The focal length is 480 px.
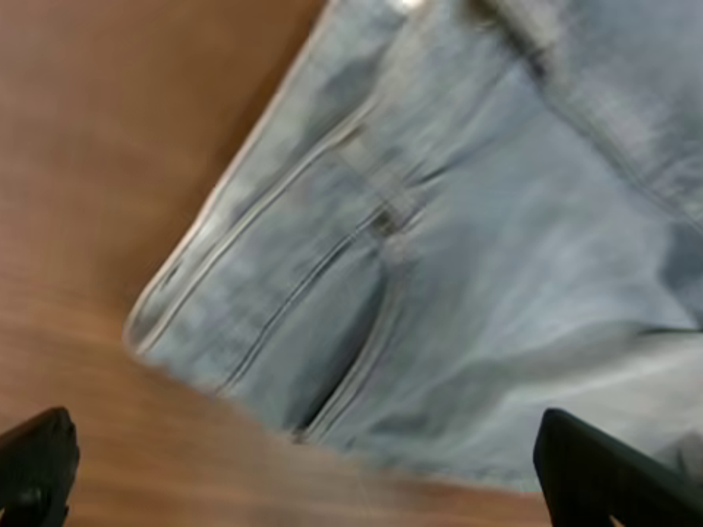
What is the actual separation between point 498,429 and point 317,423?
0.12 metres

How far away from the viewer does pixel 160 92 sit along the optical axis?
0.15 metres

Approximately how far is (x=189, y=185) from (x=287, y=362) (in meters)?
0.10

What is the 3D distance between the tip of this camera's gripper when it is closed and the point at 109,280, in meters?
0.12

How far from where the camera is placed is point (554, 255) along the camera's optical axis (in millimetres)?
260

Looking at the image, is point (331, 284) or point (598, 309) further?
point (598, 309)

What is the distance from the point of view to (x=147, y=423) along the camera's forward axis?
0.676 feet

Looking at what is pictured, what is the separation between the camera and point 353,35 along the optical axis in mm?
170

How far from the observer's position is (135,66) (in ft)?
0.48

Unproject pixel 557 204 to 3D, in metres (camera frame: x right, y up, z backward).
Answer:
(0.102, 0.030, -0.246)

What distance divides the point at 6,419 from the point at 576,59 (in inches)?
11.10

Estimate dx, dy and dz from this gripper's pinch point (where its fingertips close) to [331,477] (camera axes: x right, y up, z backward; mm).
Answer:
(-2, -89, -177)

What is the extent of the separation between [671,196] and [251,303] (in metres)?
0.24

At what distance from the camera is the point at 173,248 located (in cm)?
17.6

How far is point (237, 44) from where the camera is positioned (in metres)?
0.16

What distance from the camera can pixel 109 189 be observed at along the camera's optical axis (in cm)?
15.8

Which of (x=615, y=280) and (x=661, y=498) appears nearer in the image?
(x=661, y=498)

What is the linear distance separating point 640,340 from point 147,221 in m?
0.31

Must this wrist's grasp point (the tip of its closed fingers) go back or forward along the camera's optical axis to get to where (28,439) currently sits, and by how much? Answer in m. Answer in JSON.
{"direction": "back", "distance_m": 0.020}

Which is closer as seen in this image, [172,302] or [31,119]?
[31,119]

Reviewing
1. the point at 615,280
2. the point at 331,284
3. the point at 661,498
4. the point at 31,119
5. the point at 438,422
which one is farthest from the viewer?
the point at 615,280

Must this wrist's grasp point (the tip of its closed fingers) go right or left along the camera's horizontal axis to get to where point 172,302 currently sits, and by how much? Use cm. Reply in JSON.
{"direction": "left", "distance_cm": 6.3}

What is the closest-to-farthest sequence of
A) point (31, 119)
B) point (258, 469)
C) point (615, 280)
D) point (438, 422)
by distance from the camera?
point (31, 119) → point (258, 469) → point (438, 422) → point (615, 280)

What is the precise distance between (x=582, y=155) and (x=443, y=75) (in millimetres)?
92

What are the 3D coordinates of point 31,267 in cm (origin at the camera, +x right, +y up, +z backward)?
(-11.3, -0.1, -15.8)

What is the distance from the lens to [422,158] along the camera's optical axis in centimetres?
20.4

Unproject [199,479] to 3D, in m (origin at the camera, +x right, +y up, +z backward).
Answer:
(-0.077, -0.109, -0.233)
